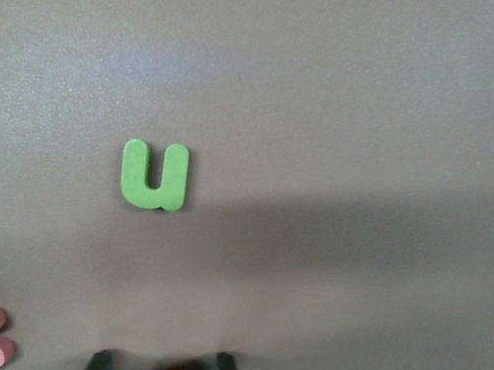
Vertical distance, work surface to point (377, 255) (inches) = 0.0
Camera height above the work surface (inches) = 5.7
